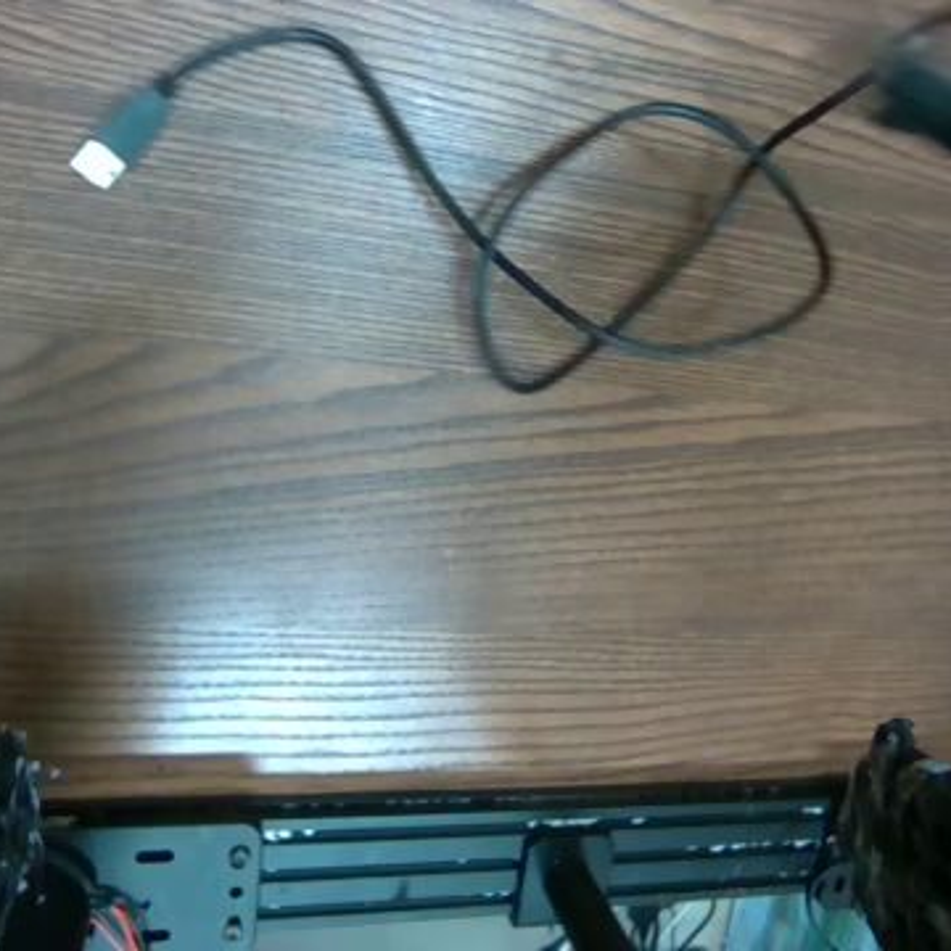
Estimate how far the plug near 112,154 sits to the left or right of the gripper tips.
[A] left 12.8 cm [B] right 12.8 cm
-> A
How far past the fingertips, in the pointing direction, is the plug near 112,154?
[A] 27.1 cm [B] 46.7 cm [C] 80.4 cm
-> A
